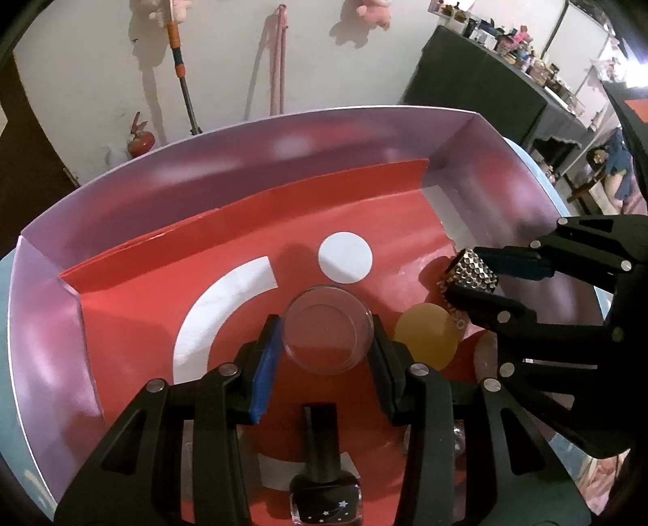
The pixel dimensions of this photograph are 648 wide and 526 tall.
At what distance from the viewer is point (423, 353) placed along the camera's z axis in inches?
4.44

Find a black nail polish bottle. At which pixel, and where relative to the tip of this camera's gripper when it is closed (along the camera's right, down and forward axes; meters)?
(324, 465), offset (0.002, 0.060, -0.046)

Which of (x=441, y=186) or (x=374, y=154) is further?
(x=441, y=186)

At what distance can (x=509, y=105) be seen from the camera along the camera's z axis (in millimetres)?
643

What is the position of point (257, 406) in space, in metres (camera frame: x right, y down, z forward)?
(-0.020, 0.047, 0.067)

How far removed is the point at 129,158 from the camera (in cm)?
79.8

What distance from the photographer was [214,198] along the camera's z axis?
0.398 feet

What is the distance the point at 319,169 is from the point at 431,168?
0.11 meters

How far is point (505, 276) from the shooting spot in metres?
0.16

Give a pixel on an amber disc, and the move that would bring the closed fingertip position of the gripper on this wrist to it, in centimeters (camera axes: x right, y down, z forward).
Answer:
(425,342), offset (5.4, 0.8, -1.5)

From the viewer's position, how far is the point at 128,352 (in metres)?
0.10

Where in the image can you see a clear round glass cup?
(328, 329)

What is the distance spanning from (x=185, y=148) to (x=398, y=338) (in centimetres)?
13.4

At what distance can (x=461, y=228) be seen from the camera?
0.17 meters

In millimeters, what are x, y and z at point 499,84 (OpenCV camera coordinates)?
(726, -710, 631)

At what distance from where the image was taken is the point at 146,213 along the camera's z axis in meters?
0.10

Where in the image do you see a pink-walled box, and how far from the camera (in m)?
[122, 194], 0.089 m

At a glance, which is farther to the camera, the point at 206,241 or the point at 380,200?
the point at 380,200

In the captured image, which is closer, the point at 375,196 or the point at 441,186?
the point at 375,196

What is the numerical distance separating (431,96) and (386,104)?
27.7 cm

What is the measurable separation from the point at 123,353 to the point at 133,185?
0.10 meters
